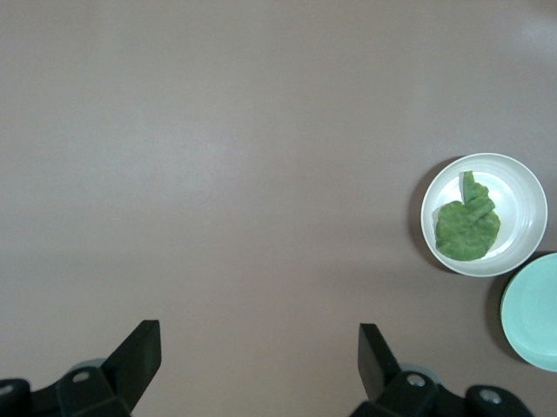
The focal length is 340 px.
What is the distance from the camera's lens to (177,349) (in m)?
0.585

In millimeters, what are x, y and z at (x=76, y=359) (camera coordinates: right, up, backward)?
(-363, -261, -591)

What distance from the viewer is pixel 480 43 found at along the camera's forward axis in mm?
536

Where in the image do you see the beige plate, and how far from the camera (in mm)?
(524, 199), 536 mm

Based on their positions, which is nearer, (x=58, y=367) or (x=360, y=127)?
(x=360, y=127)

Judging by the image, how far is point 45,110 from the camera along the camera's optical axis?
56.4 centimetres

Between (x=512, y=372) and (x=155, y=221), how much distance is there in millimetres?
660

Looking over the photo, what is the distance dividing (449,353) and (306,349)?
0.244 meters

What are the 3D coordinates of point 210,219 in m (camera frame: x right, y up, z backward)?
(-0.120, -0.012, -0.569)

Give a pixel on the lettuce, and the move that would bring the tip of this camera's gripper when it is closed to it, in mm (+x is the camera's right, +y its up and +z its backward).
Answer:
[468,227], offset (310, 38, -372)

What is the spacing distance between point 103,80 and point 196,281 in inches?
14.62

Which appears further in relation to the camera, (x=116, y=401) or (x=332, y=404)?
(x=332, y=404)

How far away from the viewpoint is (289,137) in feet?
1.822

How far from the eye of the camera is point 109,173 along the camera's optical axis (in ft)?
1.865

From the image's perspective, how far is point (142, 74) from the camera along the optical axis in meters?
0.556

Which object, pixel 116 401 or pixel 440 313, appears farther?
pixel 440 313

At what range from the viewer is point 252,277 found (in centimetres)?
57.3

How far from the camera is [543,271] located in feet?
1.802

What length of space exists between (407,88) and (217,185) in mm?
350
